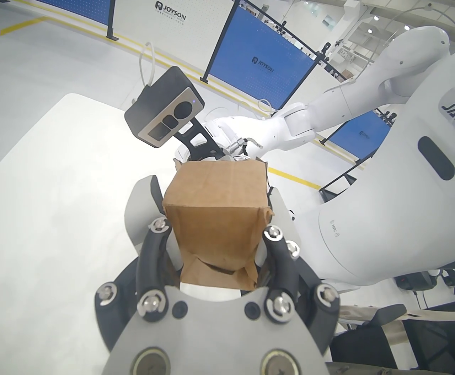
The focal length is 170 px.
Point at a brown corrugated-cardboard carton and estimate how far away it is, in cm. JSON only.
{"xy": [215, 205], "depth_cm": 9.5}
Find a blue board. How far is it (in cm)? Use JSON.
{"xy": [255, 59], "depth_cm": 251.9}
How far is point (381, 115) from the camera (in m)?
3.25
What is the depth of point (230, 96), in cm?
290.7
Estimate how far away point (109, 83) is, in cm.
165.8
